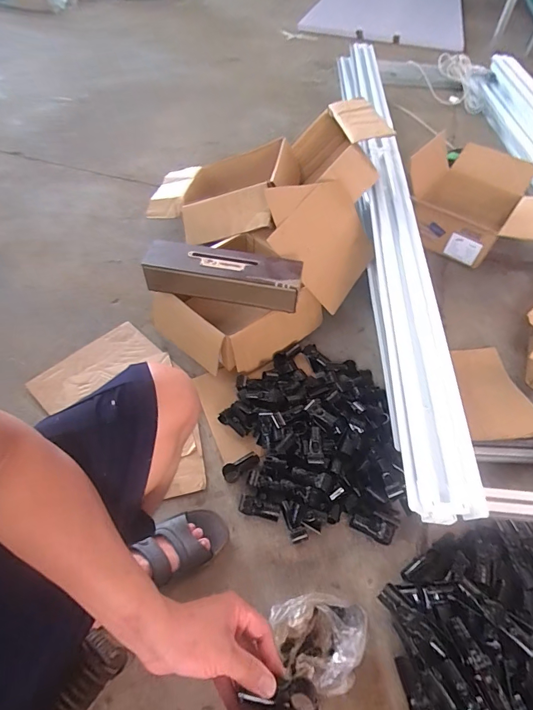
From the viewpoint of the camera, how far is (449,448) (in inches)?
27.05

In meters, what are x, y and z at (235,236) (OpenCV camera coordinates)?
(-0.092, -0.348, 1.139)

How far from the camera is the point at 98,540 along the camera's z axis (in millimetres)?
390

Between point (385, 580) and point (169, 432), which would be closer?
point (169, 432)

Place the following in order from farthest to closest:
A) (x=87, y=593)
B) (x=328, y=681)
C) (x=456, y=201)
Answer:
(x=456, y=201)
(x=328, y=681)
(x=87, y=593)

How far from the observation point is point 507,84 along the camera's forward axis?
2.099m

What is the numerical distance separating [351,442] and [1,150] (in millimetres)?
2418

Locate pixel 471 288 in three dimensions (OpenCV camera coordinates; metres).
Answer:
(0.667, -0.218, 1.259)

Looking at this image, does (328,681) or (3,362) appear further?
(3,362)

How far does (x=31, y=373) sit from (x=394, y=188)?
1.206 metres

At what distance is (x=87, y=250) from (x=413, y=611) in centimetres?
140.1

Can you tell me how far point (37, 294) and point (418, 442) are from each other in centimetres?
119.3

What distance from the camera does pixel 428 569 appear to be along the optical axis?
0.719 metres

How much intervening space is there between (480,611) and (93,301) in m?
1.217

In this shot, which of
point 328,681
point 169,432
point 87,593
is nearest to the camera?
point 87,593

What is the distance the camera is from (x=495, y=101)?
2.101 meters

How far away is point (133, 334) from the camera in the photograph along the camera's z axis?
109.3 cm

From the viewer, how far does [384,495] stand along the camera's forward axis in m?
0.804

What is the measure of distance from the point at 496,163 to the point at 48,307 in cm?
163.8

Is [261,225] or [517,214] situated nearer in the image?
[261,225]

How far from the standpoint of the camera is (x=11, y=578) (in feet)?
1.388

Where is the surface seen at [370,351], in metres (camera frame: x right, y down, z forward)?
(0.273, -0.010, 1.015)

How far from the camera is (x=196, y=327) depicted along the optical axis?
108.9 centimetres
